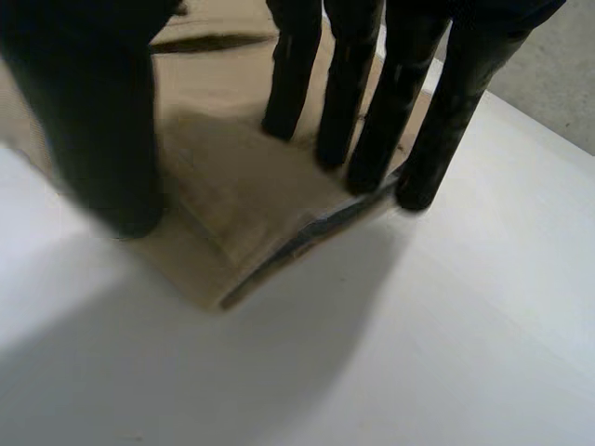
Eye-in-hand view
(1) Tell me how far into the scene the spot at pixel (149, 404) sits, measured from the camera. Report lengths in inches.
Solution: approximately 3.5in
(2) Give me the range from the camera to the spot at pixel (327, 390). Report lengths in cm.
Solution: approximately 10.9cm
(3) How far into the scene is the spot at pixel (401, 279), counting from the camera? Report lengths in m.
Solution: approximately 0.157m
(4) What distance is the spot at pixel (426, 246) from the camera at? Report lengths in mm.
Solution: approximately 181mm
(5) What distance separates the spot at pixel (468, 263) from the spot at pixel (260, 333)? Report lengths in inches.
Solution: approximately 4.9in
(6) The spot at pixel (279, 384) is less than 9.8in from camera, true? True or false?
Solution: true
